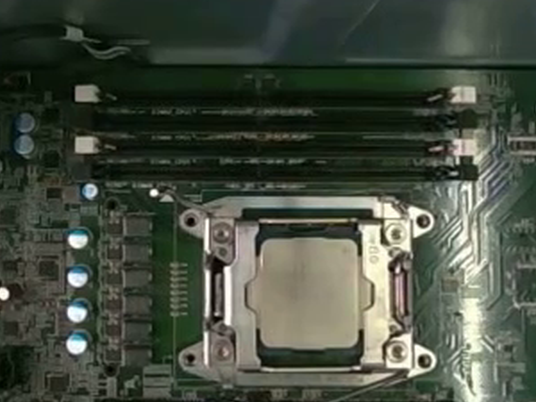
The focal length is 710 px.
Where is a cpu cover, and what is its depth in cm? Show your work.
Position in the image: (318, 236)
Edges: (204, 291), (411, 291)
Apparent size = 411 - 204 = 207 px
Real size ~ 8.2 cm
Distance from the camera = focal length * real size / apparent size = 710 * 8.2 / 207 = 28.1 cm
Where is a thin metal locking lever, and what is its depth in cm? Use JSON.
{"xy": [349, 393], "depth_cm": 27.9}
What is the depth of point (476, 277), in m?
0.29
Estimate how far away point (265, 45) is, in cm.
25.6
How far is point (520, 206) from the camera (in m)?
0.29
